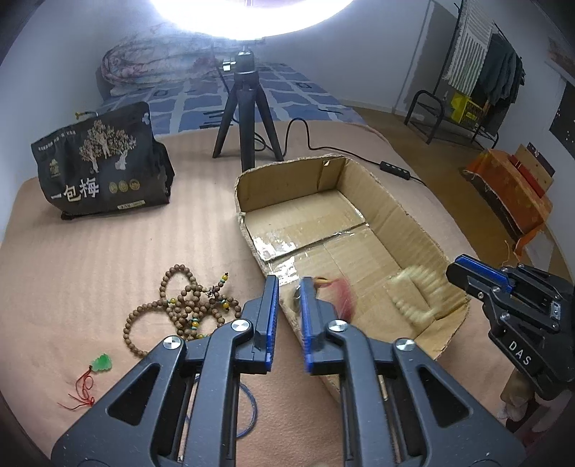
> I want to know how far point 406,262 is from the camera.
~249 millimetres
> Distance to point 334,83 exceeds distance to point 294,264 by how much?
~1184 millimetres
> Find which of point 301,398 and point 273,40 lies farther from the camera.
Point 273,40
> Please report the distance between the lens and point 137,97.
~612 millimetres
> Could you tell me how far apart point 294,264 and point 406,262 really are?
~142 millimetres
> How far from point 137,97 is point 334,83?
~1390 millimetres
